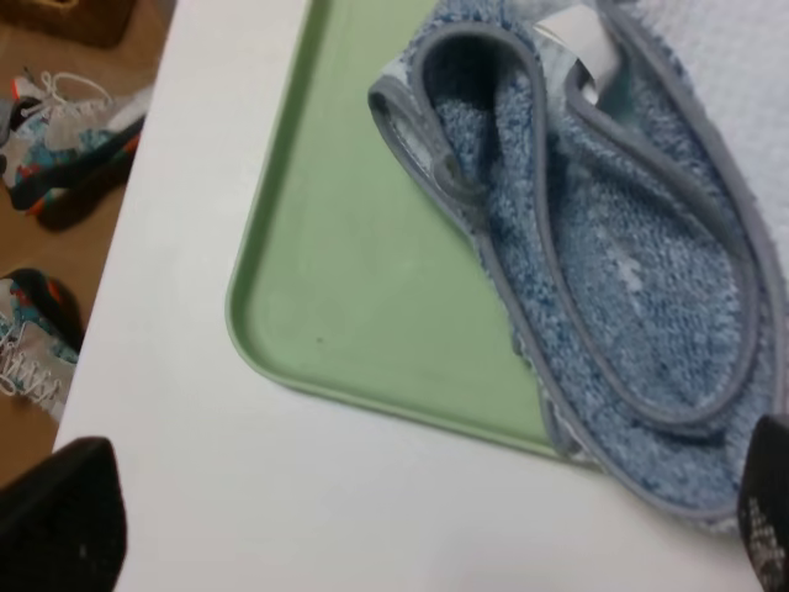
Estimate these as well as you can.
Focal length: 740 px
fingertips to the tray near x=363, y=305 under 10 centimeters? no
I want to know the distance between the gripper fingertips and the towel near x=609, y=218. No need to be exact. 16 centimeters
